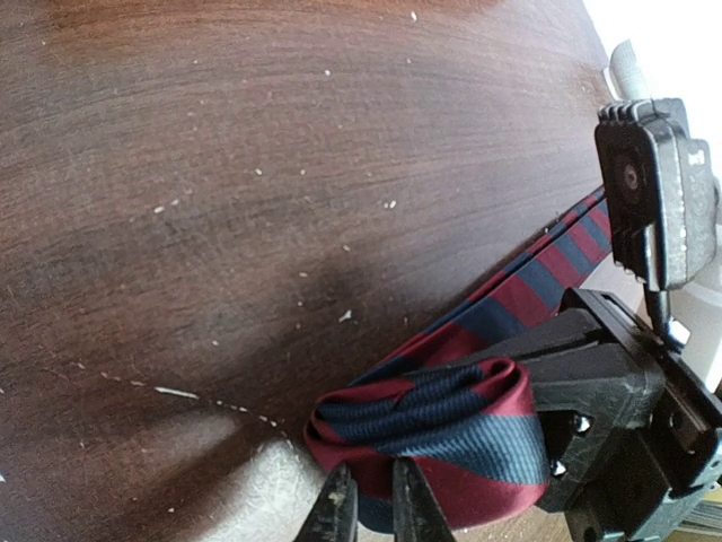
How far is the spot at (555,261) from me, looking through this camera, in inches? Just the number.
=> 8.0
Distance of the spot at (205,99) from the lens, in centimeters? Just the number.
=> 10.3
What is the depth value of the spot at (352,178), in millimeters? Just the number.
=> 135
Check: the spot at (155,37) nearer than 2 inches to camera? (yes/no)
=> No.
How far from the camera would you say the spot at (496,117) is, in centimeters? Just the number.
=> 20.1
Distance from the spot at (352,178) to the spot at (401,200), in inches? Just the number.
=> 0.9
